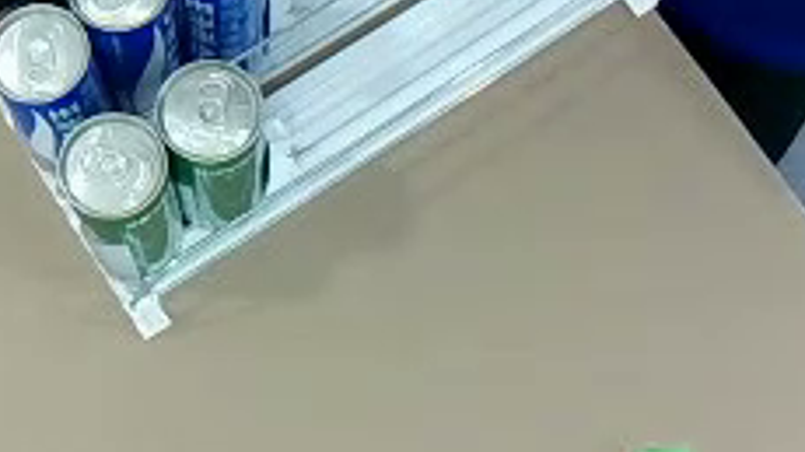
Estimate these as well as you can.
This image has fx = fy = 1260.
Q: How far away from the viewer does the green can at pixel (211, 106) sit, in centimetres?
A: The green can at pixel (211, 106) sits about 59.8 cm away.
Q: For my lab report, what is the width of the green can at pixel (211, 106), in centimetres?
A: I'd estimate 4.5 cm.
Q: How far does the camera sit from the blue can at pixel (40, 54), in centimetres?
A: 60.6 cm, roughly.
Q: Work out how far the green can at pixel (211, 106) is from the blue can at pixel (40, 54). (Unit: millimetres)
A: It comes to 88 mm.
